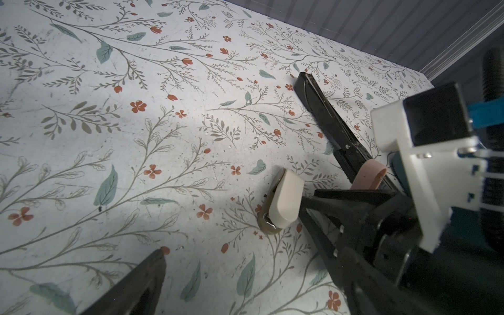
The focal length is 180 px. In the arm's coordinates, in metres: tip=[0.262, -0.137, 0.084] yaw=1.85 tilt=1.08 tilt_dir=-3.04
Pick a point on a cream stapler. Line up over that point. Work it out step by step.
Cream stapler: pixel (283, 203)
Where the gripper would land: (224, 269)
Error right in the image ≈ 0.042 m
Error up in the image ≈ 0.046 m
Image right, in the arm's axes = (cos(yaw), sin(yaw)) = (cos(1.85), sin(1.85)) = (-0.276, 0.961)
Image up, in the arm's axes = (-sin(yaw), cos(yaw)) = (-0.961, -0.276)
Move = error right · image right + error up · image up = 0.042 · (-0.276, 0.961) + 0.046 · (-0.961, -0.276) = (-0.056, 0.028) m
New position = tip + move = (0.262, -0.137) + (-0.056, 0.028) = (0.206, -0.109) m
Length of the move = √((-0.056)² + 0.028²) = 0.063 m
Lined up already (within 0.02 m)? 0.063 ≥ 0.02, so no
